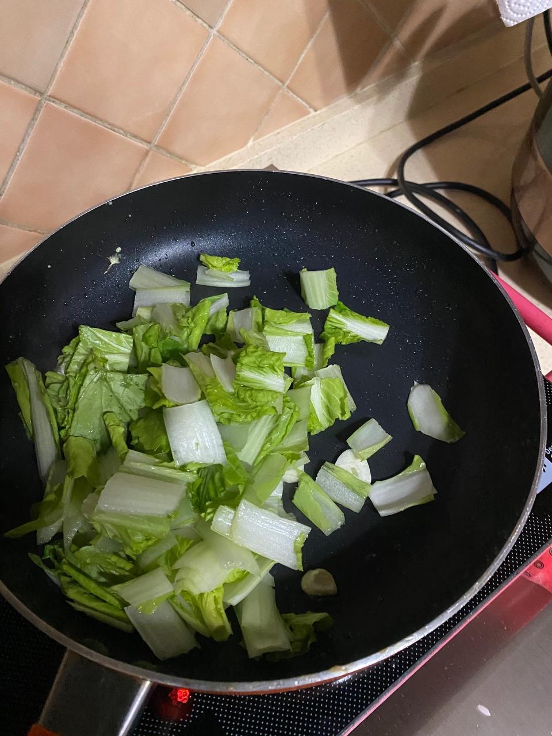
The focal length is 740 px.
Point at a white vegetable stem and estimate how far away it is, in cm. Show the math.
Position in the image: (39, 425)
Edge pixels: (29, 361), (44, 483)
Size in pixels = √((44 − 29)² + (483 − 361)²) = 123 px
Actual size ≈ 7.6 cm
Distance = focal length × actual size ÷ size in pixels = 740 × 7.6 ÷ 123 = 45.7 cm
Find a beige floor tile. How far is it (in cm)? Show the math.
Position in the image: (218, 107)
Edge pixels: (183, 157), (249, 62)
Size in pixels = √((249 − 183)² + (157 − 62)²) = 116 px
Actual size ≈ 8.3 cm
Distance = focal length × actual size ÷ size in pixels = 740 × 8.3 ÷ 116 = 52.9 cm
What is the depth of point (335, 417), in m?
0.485
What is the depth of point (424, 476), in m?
0.465
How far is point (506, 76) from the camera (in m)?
0.655
